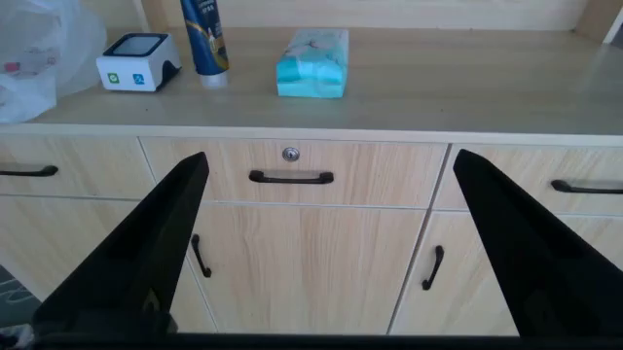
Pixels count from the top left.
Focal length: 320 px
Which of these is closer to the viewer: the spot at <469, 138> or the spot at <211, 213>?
The spot at <469, 138>
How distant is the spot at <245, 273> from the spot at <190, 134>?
28.8 cm
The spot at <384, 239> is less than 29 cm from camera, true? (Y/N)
N
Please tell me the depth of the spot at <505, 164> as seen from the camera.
37.9 cm
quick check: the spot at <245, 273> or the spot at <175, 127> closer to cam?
The spot at <175, 127>
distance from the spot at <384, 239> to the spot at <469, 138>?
19.1 cm
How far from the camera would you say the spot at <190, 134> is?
35.9 cm
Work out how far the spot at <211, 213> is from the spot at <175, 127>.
13.1 cm
